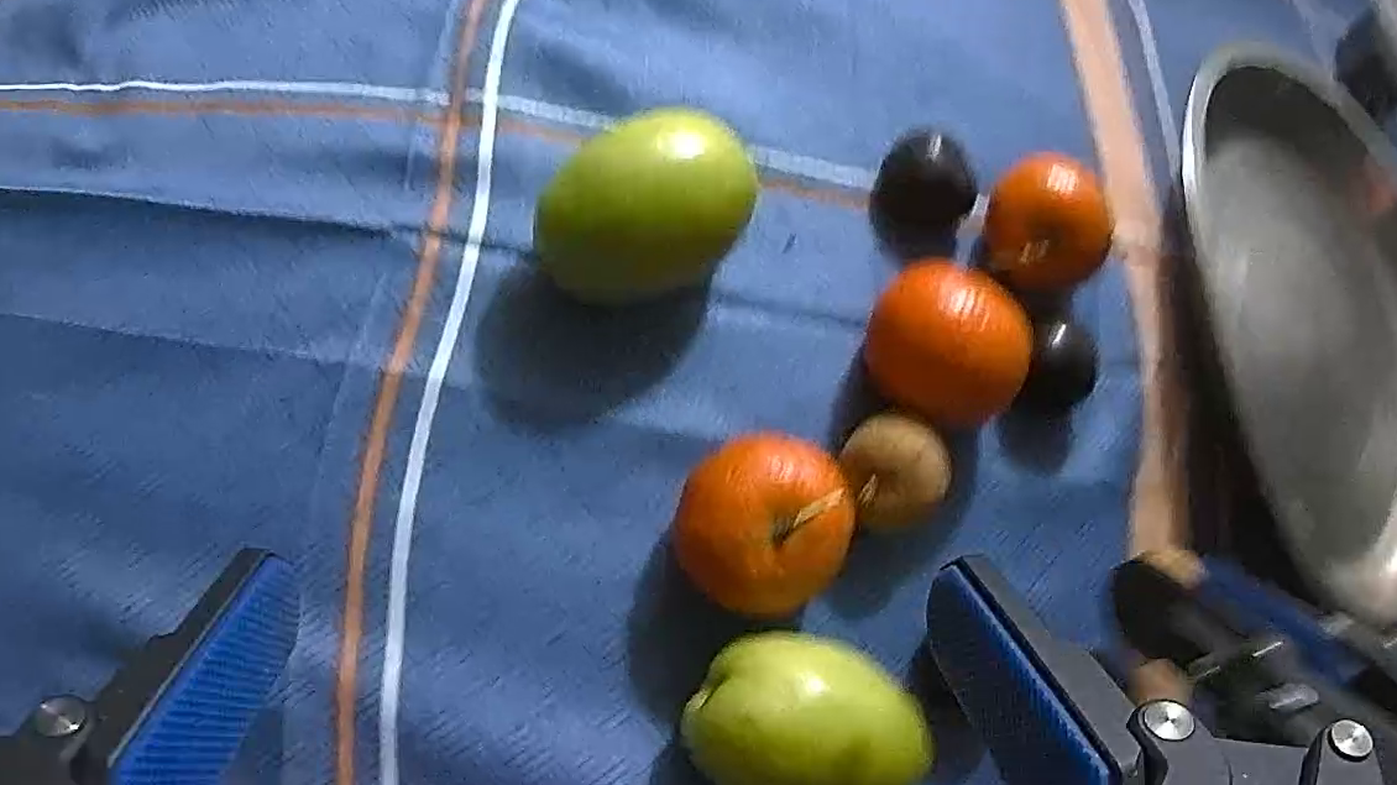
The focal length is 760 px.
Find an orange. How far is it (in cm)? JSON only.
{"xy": [762, 535], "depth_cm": 13.9}
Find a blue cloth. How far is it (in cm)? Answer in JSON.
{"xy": [184, 280], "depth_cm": 17.1}
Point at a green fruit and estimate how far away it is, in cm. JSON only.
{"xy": [795, 726], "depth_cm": 12.4}
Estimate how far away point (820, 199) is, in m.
0.194
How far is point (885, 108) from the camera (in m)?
0.205
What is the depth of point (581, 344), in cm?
17.6
